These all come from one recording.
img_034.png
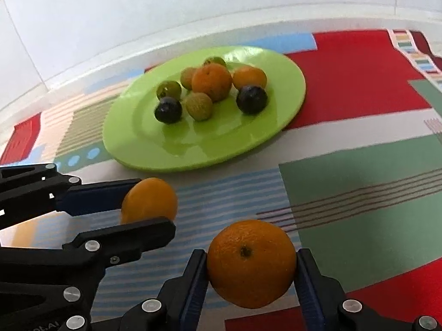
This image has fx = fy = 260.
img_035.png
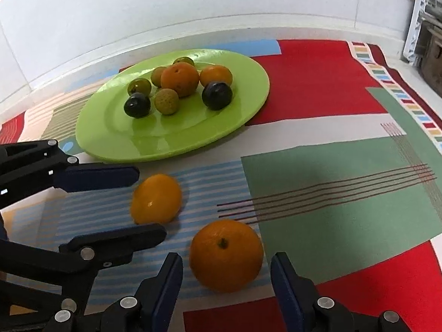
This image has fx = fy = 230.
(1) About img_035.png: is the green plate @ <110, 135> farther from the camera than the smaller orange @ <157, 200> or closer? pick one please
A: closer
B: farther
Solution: B
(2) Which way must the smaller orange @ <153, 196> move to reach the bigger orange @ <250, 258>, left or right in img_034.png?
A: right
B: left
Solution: A
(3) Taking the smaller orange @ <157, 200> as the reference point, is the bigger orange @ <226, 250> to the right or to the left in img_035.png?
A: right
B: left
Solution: A
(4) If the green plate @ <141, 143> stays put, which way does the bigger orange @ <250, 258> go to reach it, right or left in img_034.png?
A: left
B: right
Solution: A
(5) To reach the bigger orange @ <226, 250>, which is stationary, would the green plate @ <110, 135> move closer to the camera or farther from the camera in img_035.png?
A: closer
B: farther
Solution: A
